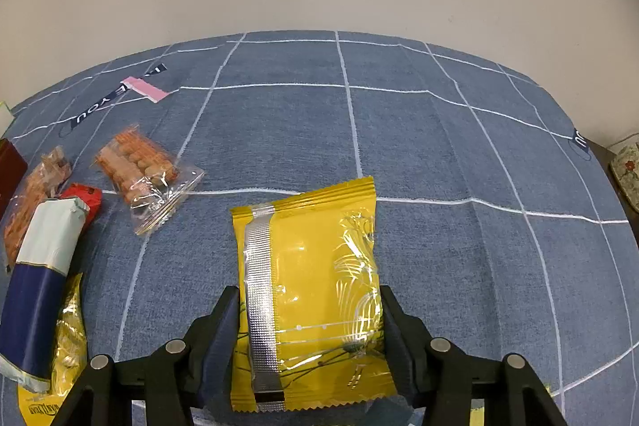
### Estimate how far from the lens the yellow packet @ (309, 341) is. Report lengths in inches.
approx. 3.8 in

### the yellow packet @ (309, 341) how wide
Report lengths in inches.
approx. 2.2 in

### From where this photo was taken, how far away is the pink strip @ (138, 85)? Report lengths in inches.
approx. 9.8 in

